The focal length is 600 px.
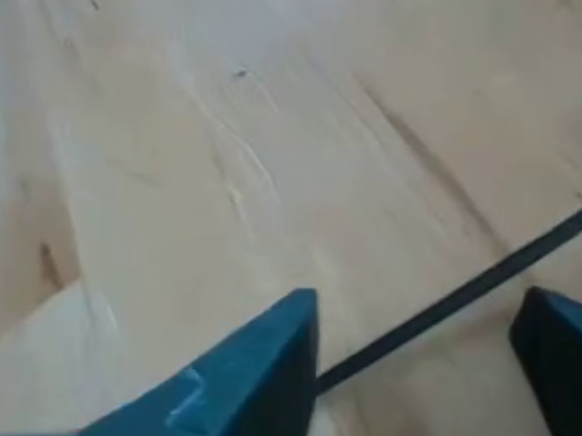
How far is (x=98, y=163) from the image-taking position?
0.176 m

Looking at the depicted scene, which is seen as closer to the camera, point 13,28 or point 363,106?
point 363,106

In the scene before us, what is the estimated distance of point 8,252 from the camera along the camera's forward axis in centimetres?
17.7

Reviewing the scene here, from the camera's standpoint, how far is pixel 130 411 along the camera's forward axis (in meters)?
0.065

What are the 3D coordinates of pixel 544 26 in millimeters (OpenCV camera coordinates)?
(56, -43, 127)

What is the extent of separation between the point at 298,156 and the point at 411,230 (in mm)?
36

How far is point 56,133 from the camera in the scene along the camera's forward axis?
0.190 m

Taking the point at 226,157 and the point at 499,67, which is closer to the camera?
the point at 499,67

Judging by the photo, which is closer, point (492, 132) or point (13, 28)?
point (492, 132)

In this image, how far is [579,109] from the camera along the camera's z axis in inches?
4.49

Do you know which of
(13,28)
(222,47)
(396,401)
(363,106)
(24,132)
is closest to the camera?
(396,401)

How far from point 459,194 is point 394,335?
0.103ft

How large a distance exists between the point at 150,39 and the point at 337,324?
0.115 meters

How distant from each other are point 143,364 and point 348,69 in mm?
84

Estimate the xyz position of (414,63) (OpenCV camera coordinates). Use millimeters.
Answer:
(29, -36, 139)

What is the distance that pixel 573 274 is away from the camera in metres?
0.101

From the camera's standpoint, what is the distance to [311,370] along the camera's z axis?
95mm

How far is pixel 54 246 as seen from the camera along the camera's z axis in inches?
6.66

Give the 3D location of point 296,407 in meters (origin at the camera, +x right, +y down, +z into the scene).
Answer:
(0.001, 0.027, 0.085)

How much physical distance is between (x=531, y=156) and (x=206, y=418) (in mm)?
84

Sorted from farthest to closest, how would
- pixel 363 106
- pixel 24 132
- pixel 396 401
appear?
pixel 24 132 → pixel 363 106 → pixel 396 401

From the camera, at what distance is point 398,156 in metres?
0.130

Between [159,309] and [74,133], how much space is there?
0.233ft
